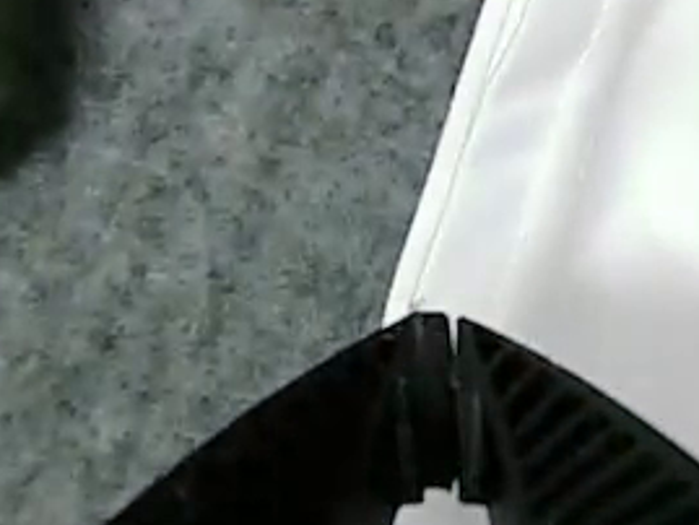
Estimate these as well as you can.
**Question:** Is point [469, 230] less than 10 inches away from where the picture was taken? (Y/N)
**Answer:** Y.

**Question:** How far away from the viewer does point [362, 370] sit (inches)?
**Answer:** 4.9 inches.

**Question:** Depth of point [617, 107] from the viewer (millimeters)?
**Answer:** 147 millimeters.

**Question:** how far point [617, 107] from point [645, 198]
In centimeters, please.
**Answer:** 1.2 centimeters.

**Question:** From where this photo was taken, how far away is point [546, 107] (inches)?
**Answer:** 5.8 inches.

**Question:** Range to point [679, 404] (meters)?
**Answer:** 0.145 meters.

